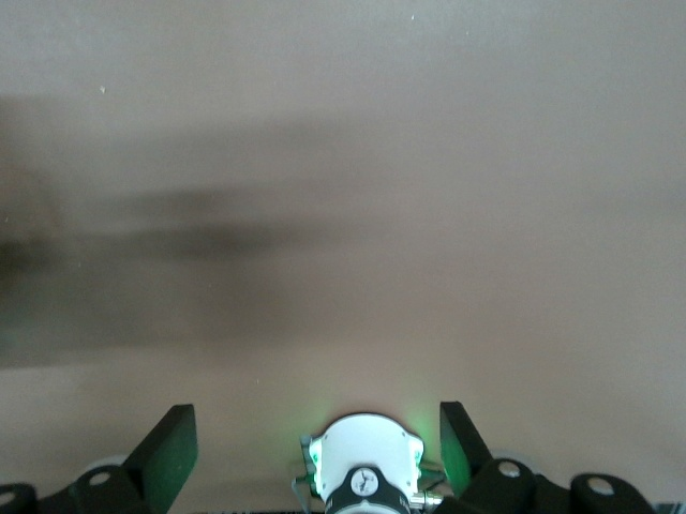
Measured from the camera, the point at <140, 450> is 0.12 meters away.
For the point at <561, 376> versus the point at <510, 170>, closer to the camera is the point at <510, 170>.
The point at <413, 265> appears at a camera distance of 0.55 meters.
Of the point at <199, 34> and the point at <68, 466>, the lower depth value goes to the point at <199, 34>.
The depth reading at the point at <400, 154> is 0.49 meters.
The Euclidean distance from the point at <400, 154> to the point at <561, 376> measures 0.42 meters.
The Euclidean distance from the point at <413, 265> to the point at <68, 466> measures 0.74 meters.
